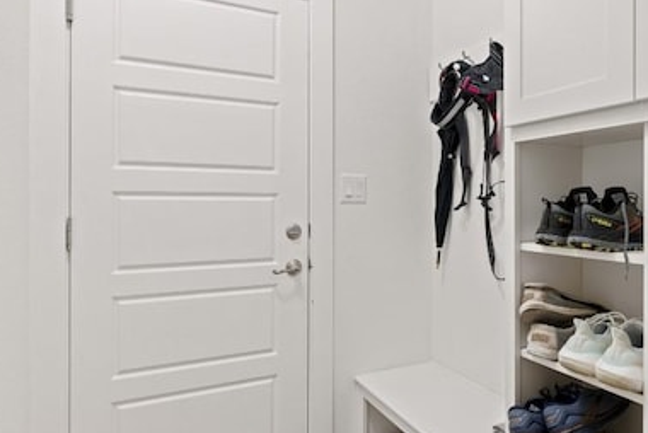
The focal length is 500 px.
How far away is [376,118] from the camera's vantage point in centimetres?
223

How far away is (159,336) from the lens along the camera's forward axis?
191 cm

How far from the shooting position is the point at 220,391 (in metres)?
1.98

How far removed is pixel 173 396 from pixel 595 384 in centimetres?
144

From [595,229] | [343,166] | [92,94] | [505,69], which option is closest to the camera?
[595,229]

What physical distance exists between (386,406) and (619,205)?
1.16 metres

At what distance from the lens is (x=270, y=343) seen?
206 cm

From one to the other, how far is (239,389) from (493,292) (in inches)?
42.2

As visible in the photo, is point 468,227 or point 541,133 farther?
point 468,227

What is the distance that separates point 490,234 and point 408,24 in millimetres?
1049

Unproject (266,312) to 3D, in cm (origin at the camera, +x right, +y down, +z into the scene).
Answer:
(-22, 38, 205)

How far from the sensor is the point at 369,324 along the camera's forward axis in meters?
2.23

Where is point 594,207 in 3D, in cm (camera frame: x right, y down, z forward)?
(72, -2, 125)

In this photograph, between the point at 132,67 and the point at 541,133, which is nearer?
the point at 541,133

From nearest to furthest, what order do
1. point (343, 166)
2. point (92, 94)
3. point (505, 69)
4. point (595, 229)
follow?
point (595, 229) < point (505, 69) < point (92, 94) < point (343, 166)

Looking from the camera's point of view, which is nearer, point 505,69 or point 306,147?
point 505,69

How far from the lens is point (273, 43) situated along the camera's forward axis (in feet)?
6.74

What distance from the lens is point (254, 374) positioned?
2.03 m

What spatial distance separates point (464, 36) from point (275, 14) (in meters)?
0.80

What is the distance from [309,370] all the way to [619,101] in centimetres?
155

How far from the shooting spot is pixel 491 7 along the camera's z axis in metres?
1.98

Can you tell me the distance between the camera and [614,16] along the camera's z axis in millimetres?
1109

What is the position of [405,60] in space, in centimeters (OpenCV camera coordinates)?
(38, -72, 229)
